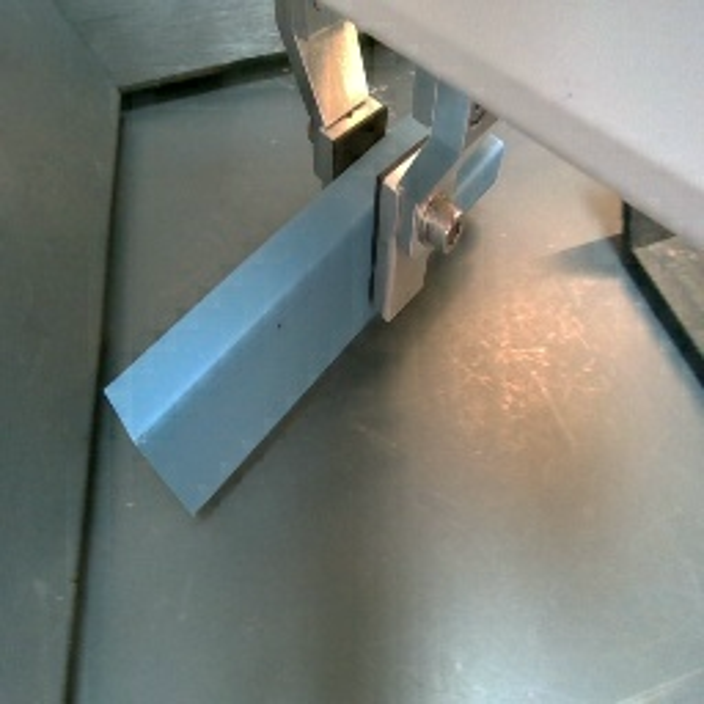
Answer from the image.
depth excess of the spot at (x=694, y=314) over the spot at (x=229, y=422) = 29 mm.
estimated 3D distance, the spot at (x=694, y=314) to the spot at (x=471, y=529) = 103 mm.
lens-to-spot at (x=336, y=606) distance = 122 mm.
the spot at (x=229, y=422) to the spot at (x=56, y=422) straight line = 59 mm.
the spot at (x=499, y=378) rearward offset from the spot at (x=471, y=529) = 23 mm.
the spot at (x=75, y=391) observed depth = 143 mm.
d(the spot at (x=499, y=378), the spot at (x=75, y=391)) = 145 mm.
